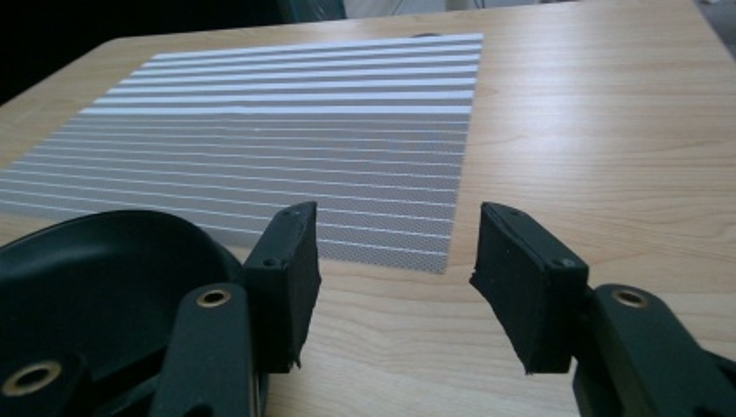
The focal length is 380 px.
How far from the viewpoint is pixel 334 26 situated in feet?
1.579

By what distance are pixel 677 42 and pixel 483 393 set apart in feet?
1.114

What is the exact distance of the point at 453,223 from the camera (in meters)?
0.227

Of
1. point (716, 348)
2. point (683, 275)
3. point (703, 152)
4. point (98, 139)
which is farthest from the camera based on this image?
point (98, 139)

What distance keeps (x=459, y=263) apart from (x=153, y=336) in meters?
0.167

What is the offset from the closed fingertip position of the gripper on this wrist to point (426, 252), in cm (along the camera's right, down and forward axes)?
(2.5, 1.9, 10.3)

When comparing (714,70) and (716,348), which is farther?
(714,70)

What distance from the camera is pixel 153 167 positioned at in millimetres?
329

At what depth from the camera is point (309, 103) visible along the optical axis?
14.04 inches

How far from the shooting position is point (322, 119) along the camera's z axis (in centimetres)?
33.4

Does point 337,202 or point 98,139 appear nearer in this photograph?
point 337,202

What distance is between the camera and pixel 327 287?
212 millimetres

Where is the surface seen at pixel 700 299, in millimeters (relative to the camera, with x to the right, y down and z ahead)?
(152, 42, 171)

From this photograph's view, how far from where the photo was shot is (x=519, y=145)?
0.863 ft

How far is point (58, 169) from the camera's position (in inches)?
14.11

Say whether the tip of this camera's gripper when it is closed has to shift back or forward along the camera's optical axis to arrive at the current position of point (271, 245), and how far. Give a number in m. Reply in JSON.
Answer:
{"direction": "back", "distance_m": 0.032}

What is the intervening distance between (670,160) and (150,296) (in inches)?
12.45

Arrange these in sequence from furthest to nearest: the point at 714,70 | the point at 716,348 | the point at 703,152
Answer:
the point at 714,70 > the point at 703,152 > the point at 716,348

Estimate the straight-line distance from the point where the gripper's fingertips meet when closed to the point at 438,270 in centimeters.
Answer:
10.2

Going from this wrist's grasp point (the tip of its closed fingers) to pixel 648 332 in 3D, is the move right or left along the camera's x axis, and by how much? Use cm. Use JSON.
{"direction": "right", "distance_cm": 3.6}

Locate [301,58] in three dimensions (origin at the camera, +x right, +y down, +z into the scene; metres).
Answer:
(-0.076, -0.172, 0.432)

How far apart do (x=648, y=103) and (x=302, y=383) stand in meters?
0.294

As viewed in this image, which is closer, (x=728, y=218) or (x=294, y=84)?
(x=728, y=218)

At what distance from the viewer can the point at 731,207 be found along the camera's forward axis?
0.200m

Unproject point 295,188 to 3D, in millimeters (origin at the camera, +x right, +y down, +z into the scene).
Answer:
(-52, -14, 275)

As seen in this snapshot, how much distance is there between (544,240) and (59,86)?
660 millimetres
